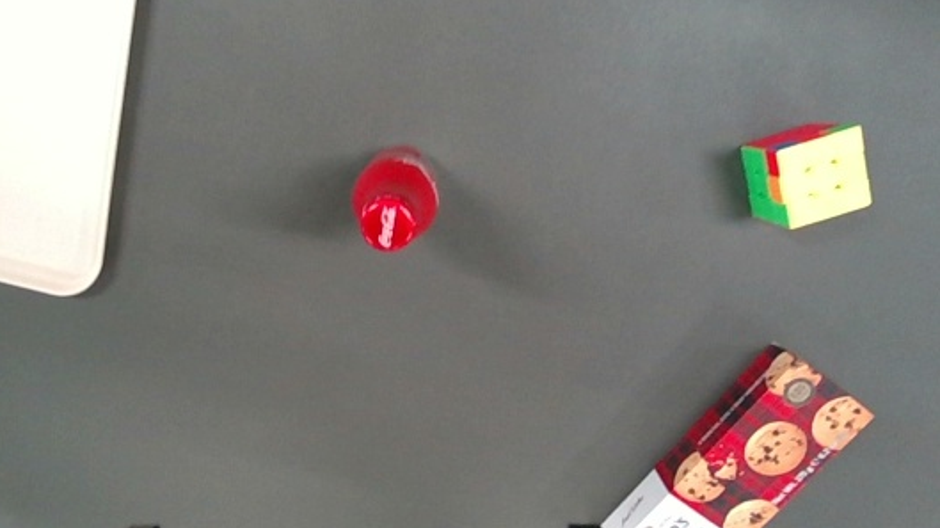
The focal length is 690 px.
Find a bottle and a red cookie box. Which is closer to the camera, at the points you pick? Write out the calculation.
Bottle: pixel (395, 191), depth ≈ 36.7 cm
Red cookie box: pixel (786, 418), depth ≈ 53.8 cm
Comparison: 36.7 < 53.8
Closer to the camera: bottle
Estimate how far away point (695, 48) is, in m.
0.494
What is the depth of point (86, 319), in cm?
55.6
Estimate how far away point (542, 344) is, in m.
0.561
